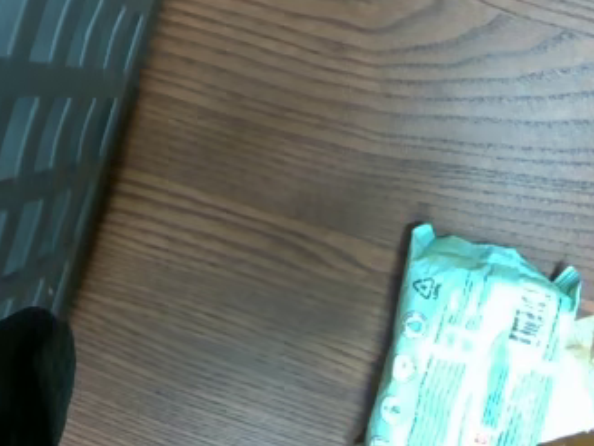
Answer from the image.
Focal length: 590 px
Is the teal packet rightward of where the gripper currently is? Yes.
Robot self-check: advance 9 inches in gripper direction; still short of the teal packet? No.
